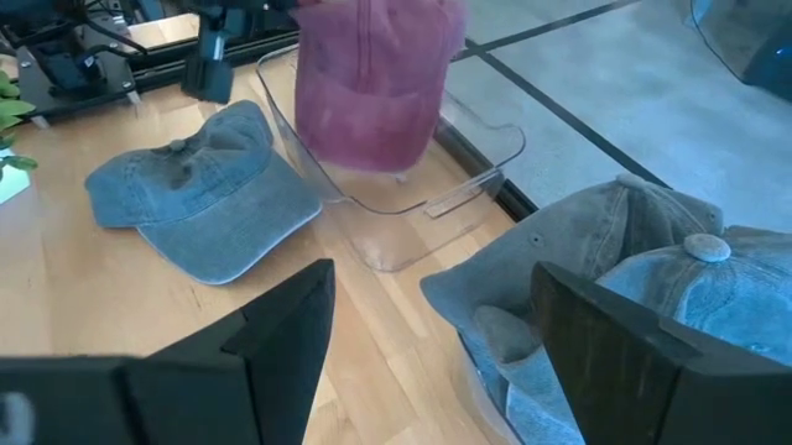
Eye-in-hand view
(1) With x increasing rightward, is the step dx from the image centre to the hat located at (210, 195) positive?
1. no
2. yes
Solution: 1
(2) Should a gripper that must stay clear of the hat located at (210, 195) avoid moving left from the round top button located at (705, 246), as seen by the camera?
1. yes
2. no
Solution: 1
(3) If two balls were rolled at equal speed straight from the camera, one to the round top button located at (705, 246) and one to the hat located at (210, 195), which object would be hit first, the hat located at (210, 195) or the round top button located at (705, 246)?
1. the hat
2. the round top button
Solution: 2
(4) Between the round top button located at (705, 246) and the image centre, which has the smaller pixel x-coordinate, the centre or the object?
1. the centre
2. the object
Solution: 1
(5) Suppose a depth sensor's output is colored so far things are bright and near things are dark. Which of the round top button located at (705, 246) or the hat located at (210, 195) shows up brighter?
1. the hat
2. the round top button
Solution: 1
